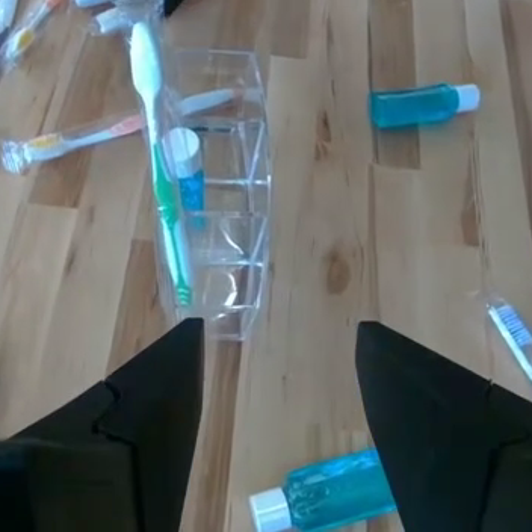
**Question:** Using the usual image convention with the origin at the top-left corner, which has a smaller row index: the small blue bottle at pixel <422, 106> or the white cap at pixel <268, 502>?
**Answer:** The small blue bottle.

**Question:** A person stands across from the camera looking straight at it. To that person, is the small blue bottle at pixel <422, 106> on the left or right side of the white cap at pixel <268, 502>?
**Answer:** Left.

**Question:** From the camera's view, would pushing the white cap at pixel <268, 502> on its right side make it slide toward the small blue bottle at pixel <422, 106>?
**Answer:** No.

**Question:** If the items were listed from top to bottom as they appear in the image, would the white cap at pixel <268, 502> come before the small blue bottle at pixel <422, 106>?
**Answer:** No.

